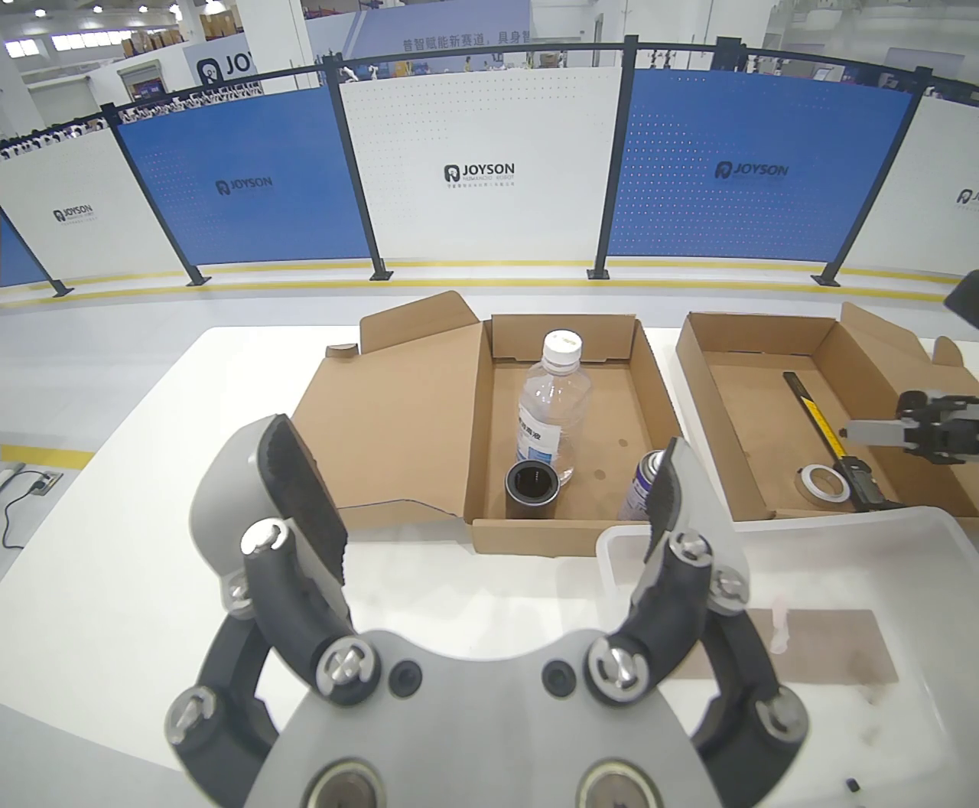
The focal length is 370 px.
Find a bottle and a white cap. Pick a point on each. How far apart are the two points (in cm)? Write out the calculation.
Bottle: at (555, 394), depth ≈ 31.1 cm
White cap: at (562, 346), depth ≈ 28.7 cm
Gap across the image ≈ 3.6 cm
Depth gap = 31.1 − 28.7 = 2.4 cm
Total distance = √(gap across the image² + depth gap²) = √(3.6² + 2.4²) = 4.3 cm
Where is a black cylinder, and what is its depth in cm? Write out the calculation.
Position in the image: (531, 487)
Edge pixels: (532, 460), (532, 518)
Apparent span = 518 − 460 = 58 px
Real span ≈ 5.4 cm
Depth = focal length × real span / apparent span = 370 × 5.4 / 58 = 34.4 cm
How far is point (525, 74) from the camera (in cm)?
170.6
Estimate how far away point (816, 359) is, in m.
0.517
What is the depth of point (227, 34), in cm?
201.3
